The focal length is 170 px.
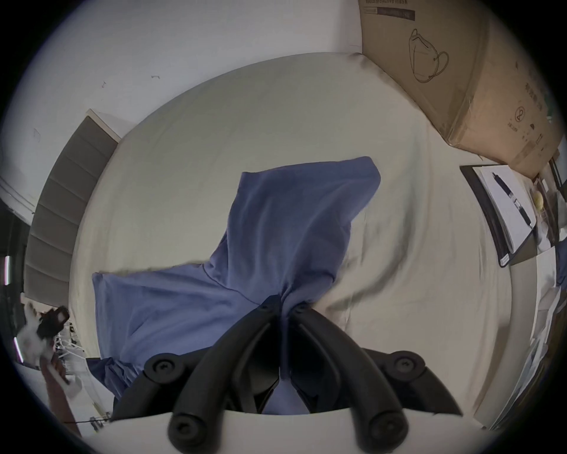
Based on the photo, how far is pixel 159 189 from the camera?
0.256 m

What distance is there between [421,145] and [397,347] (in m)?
0.264

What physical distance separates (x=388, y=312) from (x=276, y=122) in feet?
0.976

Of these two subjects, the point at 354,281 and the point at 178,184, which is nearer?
the point at 354,281

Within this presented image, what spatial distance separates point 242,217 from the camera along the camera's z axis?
0.183m

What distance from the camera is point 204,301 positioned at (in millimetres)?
167

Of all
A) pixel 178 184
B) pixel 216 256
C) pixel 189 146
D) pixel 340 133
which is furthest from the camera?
pixel 189 146

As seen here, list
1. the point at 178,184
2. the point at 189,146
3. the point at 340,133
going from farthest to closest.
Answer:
the point at 189,146 > the point at 178,184 > the point at 340,133

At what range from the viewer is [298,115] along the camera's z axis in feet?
0.788

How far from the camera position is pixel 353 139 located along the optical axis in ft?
0.656

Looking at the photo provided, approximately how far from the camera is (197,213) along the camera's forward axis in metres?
0.208

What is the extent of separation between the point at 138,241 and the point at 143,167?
0.233m

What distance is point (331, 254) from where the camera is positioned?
0.147 m

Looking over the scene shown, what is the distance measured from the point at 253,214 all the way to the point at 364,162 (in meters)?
0.146

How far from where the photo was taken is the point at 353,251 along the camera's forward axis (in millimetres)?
151

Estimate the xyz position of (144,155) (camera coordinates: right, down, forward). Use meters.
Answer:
(-0.408, -0.209, 0.352)

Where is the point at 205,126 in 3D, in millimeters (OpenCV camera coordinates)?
(-169, -218, 298)

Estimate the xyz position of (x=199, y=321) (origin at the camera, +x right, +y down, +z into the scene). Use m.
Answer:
(-0.098, 0.110, 0.161)

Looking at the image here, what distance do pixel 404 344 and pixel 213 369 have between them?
0.167 m

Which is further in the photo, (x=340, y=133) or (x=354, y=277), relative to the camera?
(x=340, y=133)

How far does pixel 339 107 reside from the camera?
0.763 ft

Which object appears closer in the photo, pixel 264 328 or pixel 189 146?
pixel 264 328

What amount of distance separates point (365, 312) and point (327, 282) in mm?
48
